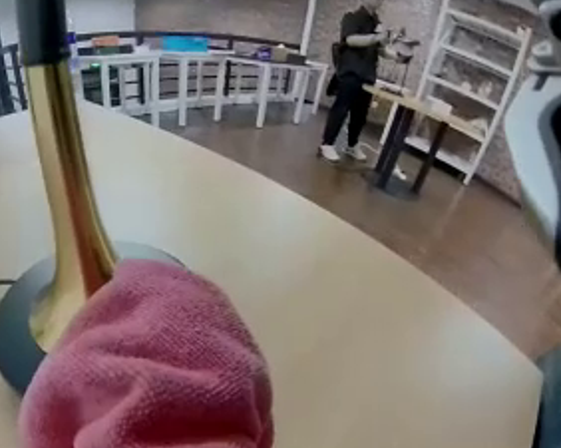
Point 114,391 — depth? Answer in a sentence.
Point 114,391 sits 5.7 centimetres from the camera.
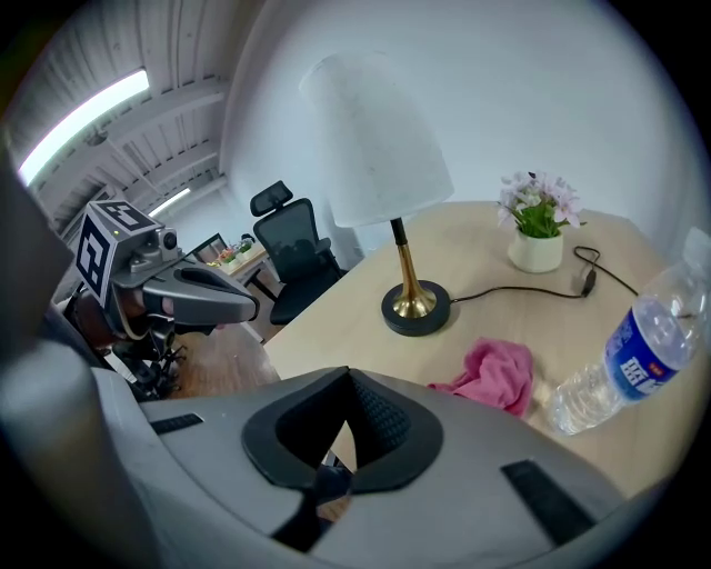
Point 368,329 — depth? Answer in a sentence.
Point 368,329 sits 32.1 centimetres from the camera.
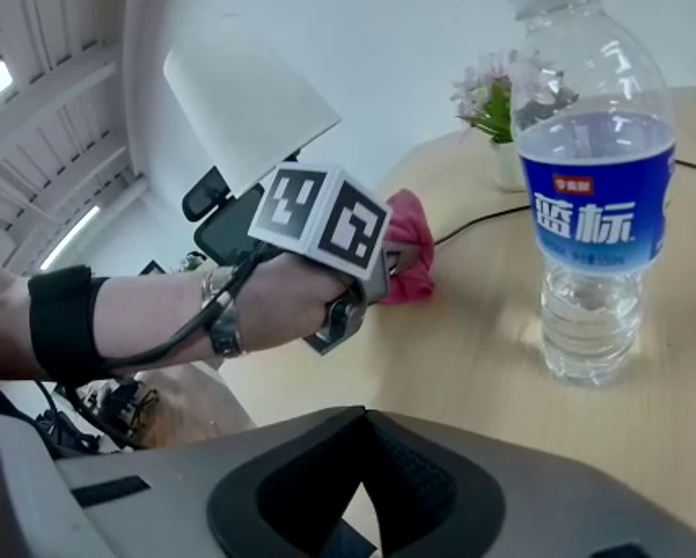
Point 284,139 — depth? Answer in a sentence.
Point 284,139 sits 20.8 centimetres from the camera.
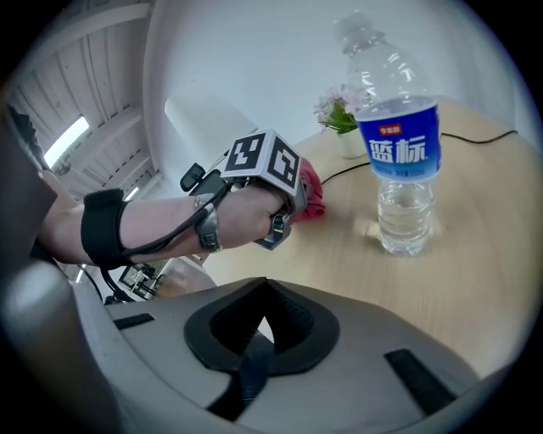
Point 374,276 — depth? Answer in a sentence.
Point 374,276 sits 12.6 centimetres from the camera.
